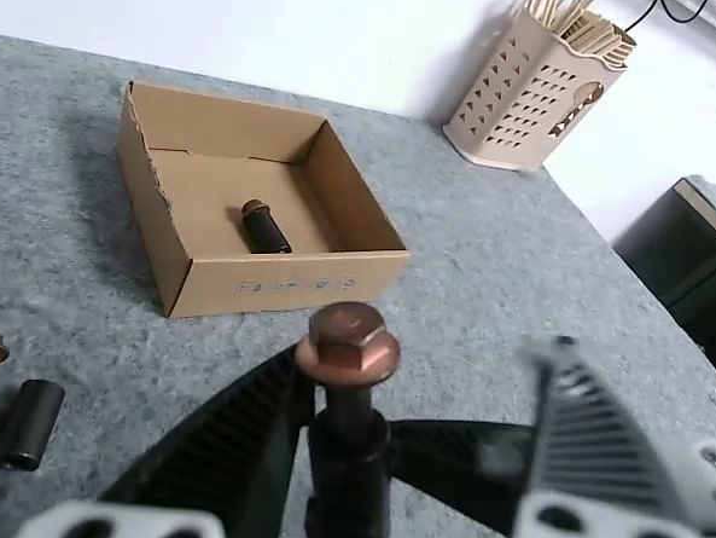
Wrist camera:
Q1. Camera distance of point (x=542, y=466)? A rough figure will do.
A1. 8cm

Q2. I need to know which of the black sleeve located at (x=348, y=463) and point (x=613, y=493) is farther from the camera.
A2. The black sleeve located at (x=348, y=463)

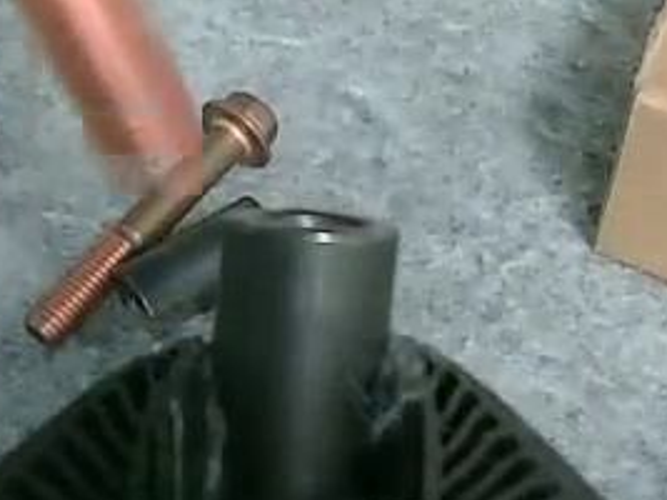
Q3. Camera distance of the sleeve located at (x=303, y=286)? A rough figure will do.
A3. 11cm

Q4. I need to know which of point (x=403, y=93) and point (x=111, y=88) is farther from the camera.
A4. Point (x=403, y=93)

